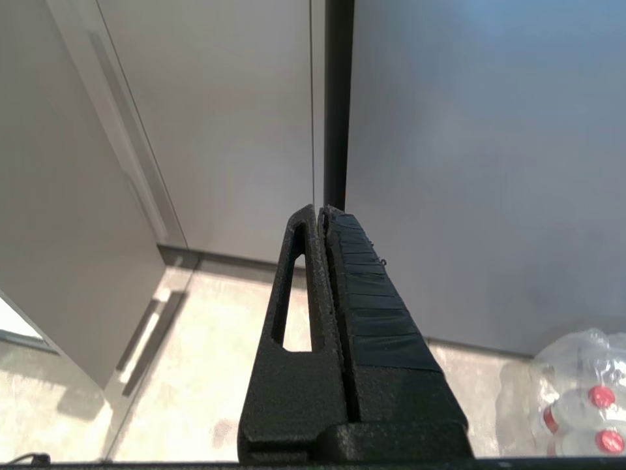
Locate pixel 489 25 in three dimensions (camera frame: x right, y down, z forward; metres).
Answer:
(0.176, -0.210, 0.429)

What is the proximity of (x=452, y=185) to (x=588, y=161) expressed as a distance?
0.154 metres

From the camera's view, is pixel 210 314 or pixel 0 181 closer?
pixel 0 181

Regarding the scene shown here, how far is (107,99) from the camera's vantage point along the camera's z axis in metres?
0.682

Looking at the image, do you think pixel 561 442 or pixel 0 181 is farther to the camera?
pixel 561 442

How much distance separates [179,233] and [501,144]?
66.2 cm

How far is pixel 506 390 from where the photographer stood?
2.714 ft

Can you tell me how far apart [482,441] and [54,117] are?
882mm

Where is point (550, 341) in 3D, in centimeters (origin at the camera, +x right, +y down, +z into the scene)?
(43.7, 19.7, 79.1)

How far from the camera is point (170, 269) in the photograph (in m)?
1.004

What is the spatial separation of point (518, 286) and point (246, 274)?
57.4 centimetres

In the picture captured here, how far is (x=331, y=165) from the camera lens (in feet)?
2.364

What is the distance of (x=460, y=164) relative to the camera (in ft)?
1.814

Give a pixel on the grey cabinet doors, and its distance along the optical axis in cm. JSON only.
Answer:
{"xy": [208, 117], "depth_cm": 66.9}

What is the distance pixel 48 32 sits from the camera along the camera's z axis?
52.5 cm

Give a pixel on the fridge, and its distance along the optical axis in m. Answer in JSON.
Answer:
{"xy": [520, 162], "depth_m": 0.535}

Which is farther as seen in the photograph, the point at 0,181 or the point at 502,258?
the point at 502,258

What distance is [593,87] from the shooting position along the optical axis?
454 mm

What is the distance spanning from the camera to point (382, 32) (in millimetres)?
454
